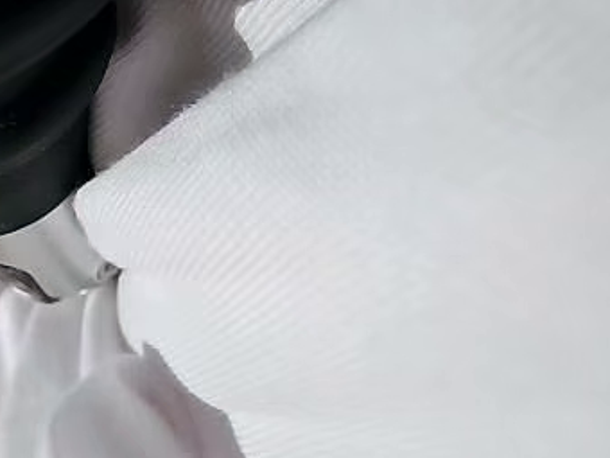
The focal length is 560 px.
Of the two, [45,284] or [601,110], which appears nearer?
[601,110]

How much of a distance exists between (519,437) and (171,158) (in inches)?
2.12

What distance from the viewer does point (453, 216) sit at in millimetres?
69

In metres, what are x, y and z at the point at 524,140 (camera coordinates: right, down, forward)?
(0.022, -0.009, 0.065)

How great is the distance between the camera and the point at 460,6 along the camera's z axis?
0.061 metres

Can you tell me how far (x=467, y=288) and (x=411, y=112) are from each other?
0.021 metres

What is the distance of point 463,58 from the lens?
6.3 cm

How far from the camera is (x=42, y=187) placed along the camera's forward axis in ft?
0.248

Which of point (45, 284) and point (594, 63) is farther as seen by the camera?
point (45, 284)

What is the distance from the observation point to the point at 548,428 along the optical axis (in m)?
0.075

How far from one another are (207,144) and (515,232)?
0.115 feet

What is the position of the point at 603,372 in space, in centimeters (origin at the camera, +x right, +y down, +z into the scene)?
(3.1, 1.6, 7.1)

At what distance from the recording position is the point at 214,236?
66 millimetres

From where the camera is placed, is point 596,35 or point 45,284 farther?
point 45,284

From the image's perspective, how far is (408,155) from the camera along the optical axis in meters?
0.068

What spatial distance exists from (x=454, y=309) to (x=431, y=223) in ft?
0.035

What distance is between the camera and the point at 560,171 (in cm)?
6.5

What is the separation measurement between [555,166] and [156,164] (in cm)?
4.2

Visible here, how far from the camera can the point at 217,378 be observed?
72mm

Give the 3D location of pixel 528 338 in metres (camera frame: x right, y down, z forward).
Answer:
(0.024, 0.012, 0.071)
